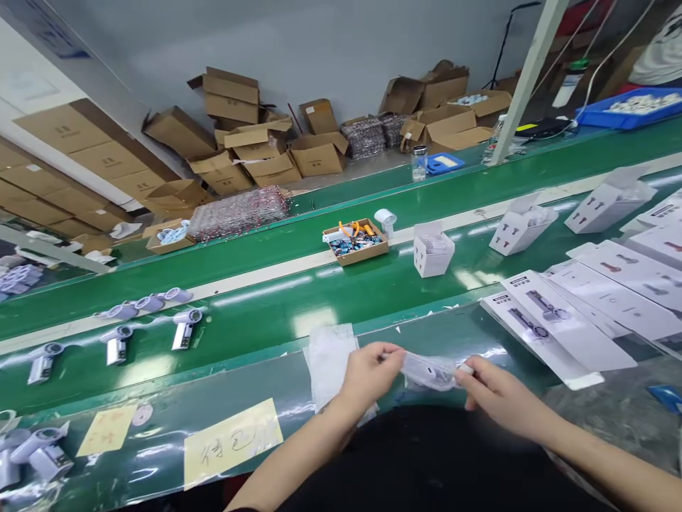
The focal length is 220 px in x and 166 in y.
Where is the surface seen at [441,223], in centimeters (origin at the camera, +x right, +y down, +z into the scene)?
(25.7, -11.0, 56.2)

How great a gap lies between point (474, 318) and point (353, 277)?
1.331ft

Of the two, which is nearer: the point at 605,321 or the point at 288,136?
the point at 605,321

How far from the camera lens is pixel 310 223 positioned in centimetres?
114.7

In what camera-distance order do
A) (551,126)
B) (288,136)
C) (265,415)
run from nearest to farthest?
(265,415) < (551,126) < (288,136)

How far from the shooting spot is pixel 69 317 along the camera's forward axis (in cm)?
103.5

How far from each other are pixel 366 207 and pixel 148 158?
3090 millimetres

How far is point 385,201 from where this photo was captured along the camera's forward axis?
1.224m

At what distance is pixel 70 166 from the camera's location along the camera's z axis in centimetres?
221.9

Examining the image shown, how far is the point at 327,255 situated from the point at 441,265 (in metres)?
0.431

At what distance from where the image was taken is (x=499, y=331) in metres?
0.564

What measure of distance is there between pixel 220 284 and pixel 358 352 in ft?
2.432

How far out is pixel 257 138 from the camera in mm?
2390

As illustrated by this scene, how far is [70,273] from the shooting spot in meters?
1.193

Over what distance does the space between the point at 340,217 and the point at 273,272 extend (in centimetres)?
52.5

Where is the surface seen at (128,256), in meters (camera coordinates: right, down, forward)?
(-1.180, 0.002, 1.275)

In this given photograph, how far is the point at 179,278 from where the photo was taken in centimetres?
115.5

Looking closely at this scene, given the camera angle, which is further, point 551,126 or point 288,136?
point 288,136

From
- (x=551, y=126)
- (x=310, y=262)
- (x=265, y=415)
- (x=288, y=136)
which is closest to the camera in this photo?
(x=265, y=415)

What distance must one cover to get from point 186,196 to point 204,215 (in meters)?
1.464

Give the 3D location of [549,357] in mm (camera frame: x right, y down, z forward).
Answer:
(434, 280, 450)

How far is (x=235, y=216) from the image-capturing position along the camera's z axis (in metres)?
1.070

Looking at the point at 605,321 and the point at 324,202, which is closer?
the point at 605,321
